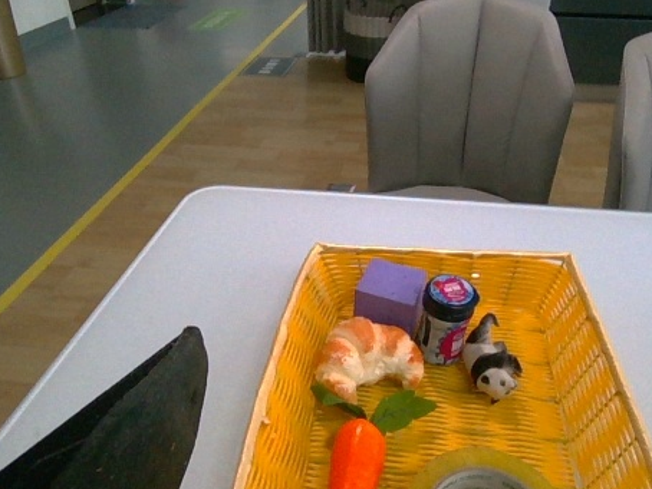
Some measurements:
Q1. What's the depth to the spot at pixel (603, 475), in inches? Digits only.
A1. 16.1

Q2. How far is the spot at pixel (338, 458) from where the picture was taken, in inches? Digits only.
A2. 16.5

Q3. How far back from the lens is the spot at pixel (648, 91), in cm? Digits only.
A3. 98.6

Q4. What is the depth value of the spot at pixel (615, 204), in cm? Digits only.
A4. 103.6

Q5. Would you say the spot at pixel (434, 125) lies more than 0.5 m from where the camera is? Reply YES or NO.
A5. YES.

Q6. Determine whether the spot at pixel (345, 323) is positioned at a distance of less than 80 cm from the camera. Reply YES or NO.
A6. YES.

